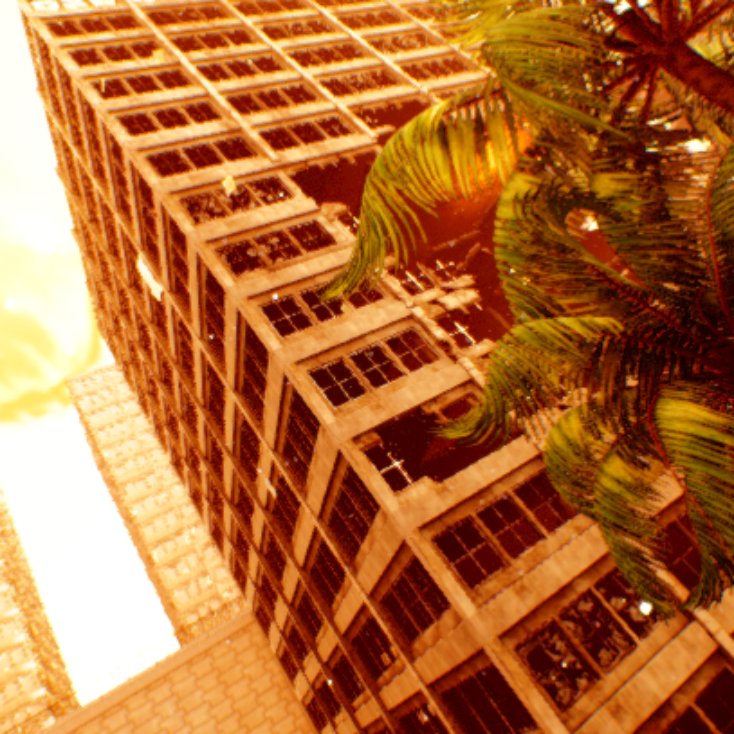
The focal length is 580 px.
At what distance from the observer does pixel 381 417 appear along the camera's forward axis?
16556mm

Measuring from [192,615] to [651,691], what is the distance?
58.5 metres

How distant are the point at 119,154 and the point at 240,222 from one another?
7752 mm

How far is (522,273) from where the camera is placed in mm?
6256

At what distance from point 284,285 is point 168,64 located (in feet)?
50.2

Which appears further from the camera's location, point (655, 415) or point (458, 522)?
point (458, 522)

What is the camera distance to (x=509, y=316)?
34.2m

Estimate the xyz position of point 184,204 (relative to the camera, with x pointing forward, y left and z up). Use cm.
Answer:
(2215, 717, 632)

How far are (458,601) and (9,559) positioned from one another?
233 feet

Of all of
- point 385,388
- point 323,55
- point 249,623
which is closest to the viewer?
point 385,388

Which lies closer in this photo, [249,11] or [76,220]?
[249,11]

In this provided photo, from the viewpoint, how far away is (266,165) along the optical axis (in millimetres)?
23216

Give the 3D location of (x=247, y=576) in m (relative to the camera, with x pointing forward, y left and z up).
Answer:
(32.55, 6.98, -12.10)

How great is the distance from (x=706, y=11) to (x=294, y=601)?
1027 inches

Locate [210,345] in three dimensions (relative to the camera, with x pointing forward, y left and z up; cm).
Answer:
(2293, 642, 88)

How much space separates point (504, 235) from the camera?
638 cm

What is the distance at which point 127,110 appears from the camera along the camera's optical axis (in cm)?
2402

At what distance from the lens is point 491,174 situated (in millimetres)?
33686

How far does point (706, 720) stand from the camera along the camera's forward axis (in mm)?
13319

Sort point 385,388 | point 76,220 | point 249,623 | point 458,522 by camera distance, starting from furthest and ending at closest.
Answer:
point 249,623
point 76,220
point 385,388
point 458,522

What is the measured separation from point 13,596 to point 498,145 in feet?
238

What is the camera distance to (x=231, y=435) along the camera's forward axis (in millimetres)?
24684

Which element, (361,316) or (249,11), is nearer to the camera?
(361,316)
